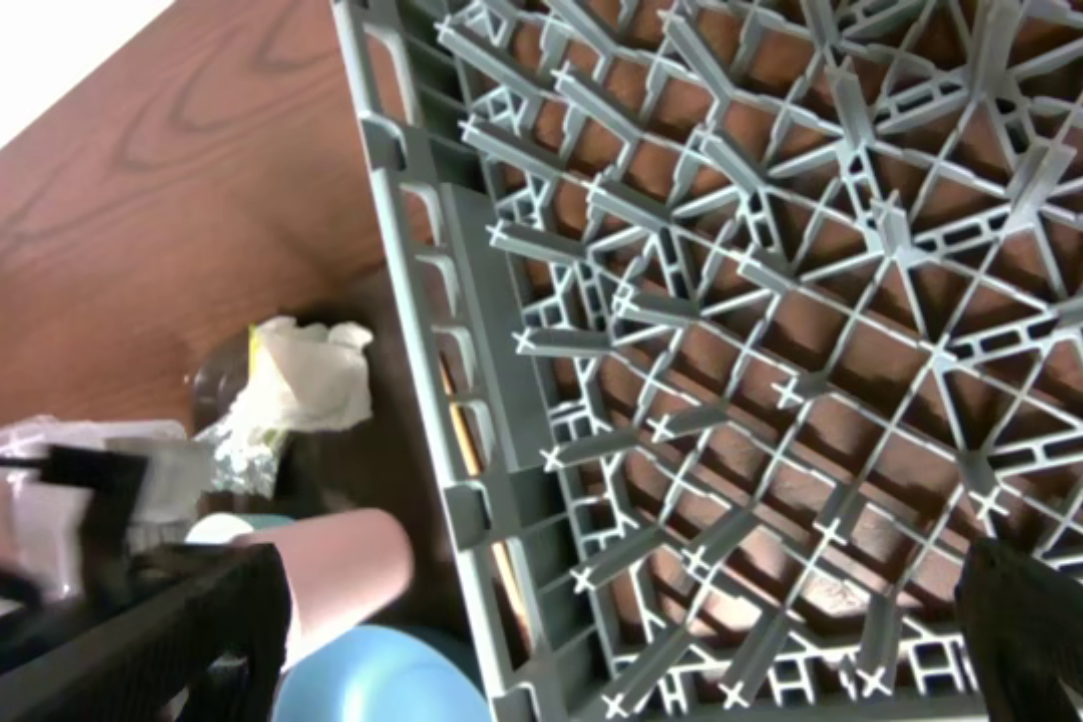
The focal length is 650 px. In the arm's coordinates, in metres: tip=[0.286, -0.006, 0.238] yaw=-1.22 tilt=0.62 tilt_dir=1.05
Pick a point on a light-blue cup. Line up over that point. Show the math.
Light-blue cup: pixel (378, 678)
Going straight down, the gripper lands at: (838, 444)
Error right in the image ≈ -0.293 m
Error up in the image ≈ -0.171 m
Image right, in the arm's axes = (cos(yaw), sin(yaw)) = (cos(-1.22), sin(-1.22)) = (0.344, -0.939)
Image up, in the arm's axes = (-sin(yaw), cos(yaw)) = (0.939, 0.344)
Move = error right × image right + error up × image up = -0.293 × (0.344, -0.939) + (-0.171) × (0.939, 0.344) = (-0.261, 0.216) m
New position = tip + move = (0.286, -0.006) + (-0.261, 0.216) = (0.025, 0.210) m
Length of the move = √((-0.261)² + 0.216²) = 0.339 m
Lined up before the move (within 0.02 m)? 0.339 ≥ 0.02, so no
